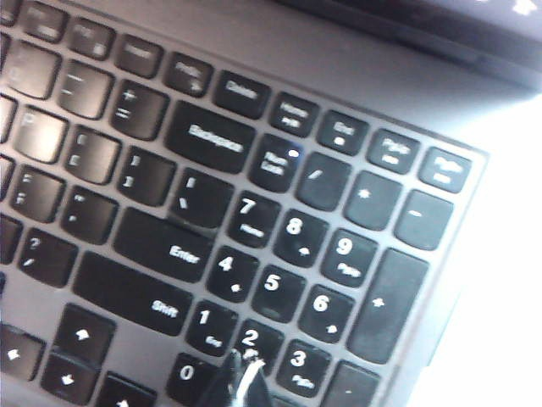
Give me the depth of the spot at pixel x=467, y=375.
Answer:
Estimated at 12.6 centimetres.
how far the spot at pixel x=264, y=315 from the spot at pixel x=521, y=305
Answer:
It comes to 8.2 centimetres.
Given 5 centimetres, is the spot at pixel x=522, y=294 nearer the camera than that? (Y/N)
Answer:
N
Can you tell how far the spot at pixel x=264, y=315 is from the camera?
Answer:
The camera is 12.2 centimetres from the spot at pixel x=264, y=315.
